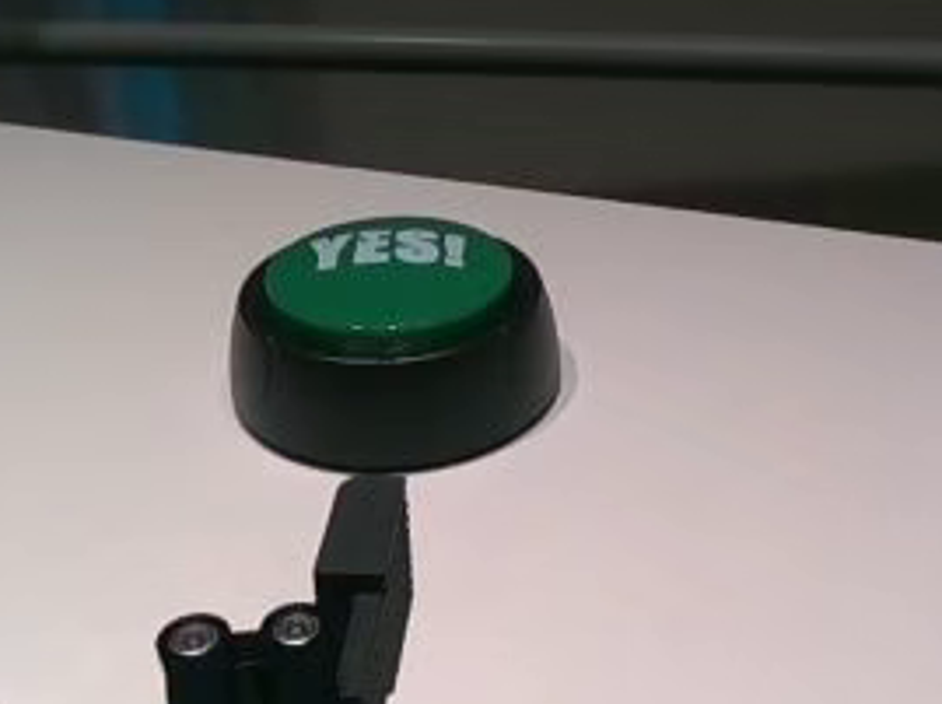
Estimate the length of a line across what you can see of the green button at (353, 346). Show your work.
Real span ≈ 8.3 cm
Edges: (232, 346), (558, 346)
Span in pixels = 558 - 232 = 326 px
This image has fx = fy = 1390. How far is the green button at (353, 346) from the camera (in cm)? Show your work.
Depth = focal length × real span / span in pixels = 1390 × 8.3 / 326 = 35.4 cm
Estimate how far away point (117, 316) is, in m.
0.421
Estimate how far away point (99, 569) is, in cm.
31.9
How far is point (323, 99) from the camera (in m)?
0.976
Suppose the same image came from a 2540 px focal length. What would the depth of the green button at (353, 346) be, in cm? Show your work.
Depth = focal length × real span / span in pixels = 2540 × 8.3 / 326 = 64.7 cm
